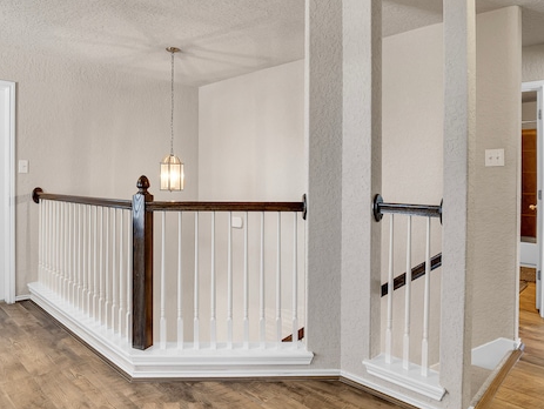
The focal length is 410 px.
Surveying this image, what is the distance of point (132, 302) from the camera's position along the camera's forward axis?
7.83 ft

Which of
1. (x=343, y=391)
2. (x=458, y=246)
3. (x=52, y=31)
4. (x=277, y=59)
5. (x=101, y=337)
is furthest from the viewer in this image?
(x=277, y=59)

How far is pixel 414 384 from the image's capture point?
2016 mm

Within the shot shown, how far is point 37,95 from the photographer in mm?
3654

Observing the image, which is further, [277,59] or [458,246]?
[277,59]

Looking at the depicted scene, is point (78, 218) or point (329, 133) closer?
point (329, 133)

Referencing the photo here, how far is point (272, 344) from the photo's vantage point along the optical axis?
2.40 meters

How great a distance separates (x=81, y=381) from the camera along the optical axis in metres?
2.29

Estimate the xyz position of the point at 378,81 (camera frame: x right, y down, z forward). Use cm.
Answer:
(56, -65, 212)

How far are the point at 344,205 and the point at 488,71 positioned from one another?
4.77 ft

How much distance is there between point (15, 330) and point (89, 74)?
242cm

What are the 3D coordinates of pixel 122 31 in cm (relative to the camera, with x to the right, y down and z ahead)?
(-117, -136, 309)

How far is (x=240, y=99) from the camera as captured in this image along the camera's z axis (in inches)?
179

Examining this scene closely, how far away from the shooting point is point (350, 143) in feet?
7.23

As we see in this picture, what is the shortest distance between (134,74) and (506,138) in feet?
11.8

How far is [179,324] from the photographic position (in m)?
2.41

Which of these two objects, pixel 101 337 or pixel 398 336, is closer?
pixel 101 337

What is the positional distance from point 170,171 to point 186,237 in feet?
4.76

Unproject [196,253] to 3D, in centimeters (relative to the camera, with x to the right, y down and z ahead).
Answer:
(-43, 27, 233)

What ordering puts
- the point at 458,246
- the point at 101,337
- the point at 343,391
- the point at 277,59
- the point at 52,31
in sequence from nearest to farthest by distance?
1. the point at 458,246
2. the point at 343,391
3. the point at 101,337
4. the point at 52,31
5. the point at 277,59

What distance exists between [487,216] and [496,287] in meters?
0.48

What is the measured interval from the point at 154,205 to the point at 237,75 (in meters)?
2.64

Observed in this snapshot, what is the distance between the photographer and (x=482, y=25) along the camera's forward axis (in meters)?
2.72
